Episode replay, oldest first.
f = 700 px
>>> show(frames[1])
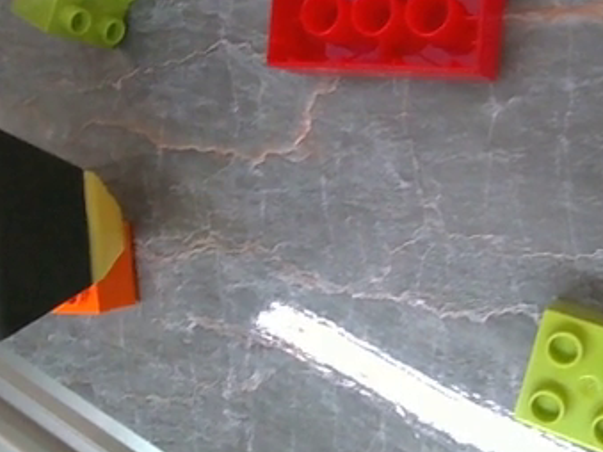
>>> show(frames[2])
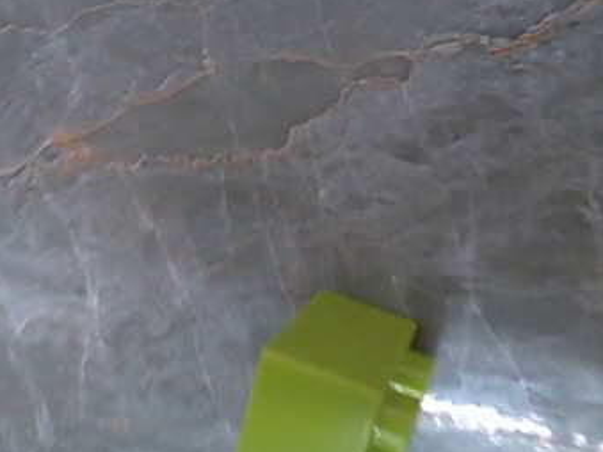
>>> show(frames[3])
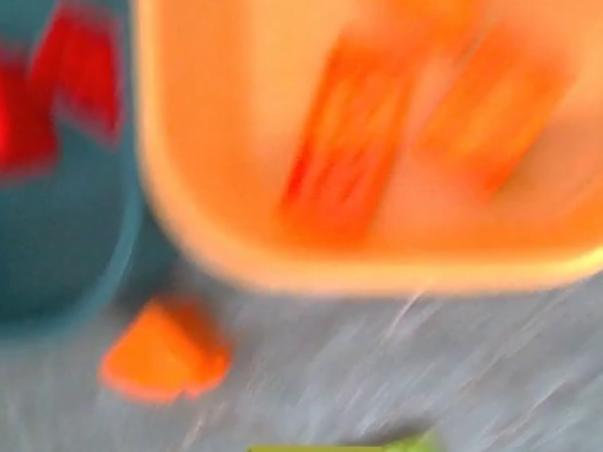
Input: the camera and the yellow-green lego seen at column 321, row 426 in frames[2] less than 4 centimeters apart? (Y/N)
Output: N
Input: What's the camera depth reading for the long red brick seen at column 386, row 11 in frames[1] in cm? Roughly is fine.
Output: 19 centimeters
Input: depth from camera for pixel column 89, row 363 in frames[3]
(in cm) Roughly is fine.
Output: 30 centimeters
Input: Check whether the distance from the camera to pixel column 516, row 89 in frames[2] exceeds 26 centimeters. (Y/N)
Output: N
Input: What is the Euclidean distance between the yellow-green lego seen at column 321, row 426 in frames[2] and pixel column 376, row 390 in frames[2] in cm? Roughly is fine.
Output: 1 centimeter
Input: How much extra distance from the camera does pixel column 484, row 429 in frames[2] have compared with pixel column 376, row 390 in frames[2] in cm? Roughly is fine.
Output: 3 centimeters
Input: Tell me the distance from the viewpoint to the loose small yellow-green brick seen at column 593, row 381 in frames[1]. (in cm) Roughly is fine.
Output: 17 centimeters
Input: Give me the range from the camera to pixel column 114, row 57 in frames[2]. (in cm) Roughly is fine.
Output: 13 centimeters
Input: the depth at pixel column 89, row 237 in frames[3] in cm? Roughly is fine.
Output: 29 centimeters
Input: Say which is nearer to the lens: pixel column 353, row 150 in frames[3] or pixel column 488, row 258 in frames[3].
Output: pixel column 488, row 258 in frames[3]
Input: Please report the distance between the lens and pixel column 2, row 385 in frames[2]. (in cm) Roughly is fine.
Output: 16 centimeters
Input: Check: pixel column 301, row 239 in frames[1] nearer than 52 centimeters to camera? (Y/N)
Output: Y
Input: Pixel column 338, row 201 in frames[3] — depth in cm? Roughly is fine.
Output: 25 centimeters
